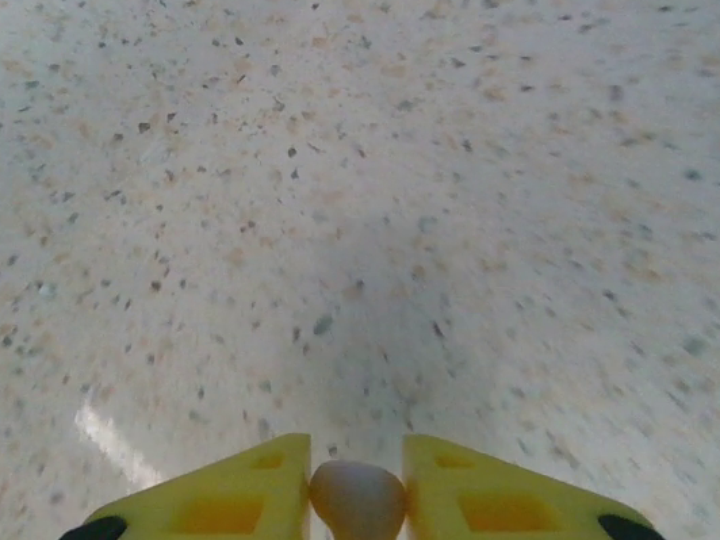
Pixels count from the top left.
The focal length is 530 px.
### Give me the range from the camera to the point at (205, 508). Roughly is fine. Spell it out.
Seventy-one millimetres

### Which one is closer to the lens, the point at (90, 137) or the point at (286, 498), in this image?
The point at (286, 498)

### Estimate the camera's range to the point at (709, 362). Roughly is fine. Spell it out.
One hundred twenty-two millimetres

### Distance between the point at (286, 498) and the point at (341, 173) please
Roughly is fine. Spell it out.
Seventy-seven millimetres

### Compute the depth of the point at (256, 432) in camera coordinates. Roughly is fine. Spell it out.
One hundred twenty-six millimetres

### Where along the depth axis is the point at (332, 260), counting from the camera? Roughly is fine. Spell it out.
One hundred twenty-five millimetres

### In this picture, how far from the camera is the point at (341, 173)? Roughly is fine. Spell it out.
One hundred twenty-five millimetres

